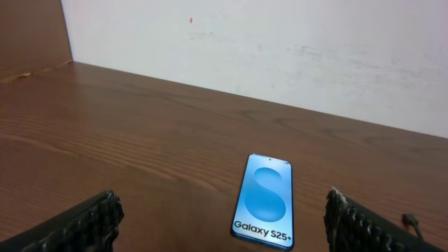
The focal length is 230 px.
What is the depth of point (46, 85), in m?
0.520
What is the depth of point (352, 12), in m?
0.487
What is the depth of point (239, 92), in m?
0.621
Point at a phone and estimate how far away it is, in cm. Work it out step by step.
Location: (263, 215)
Opposite edges: (239, 194), (293, 207)
Size in pixels = √((293 - 239)² + (207 - 194)²) = 56 px
Actual size ≈ 7.3 cm
Distance = focal length · actual size / size in pixels = 230 · 7.3 / 56 = 30.0 cm
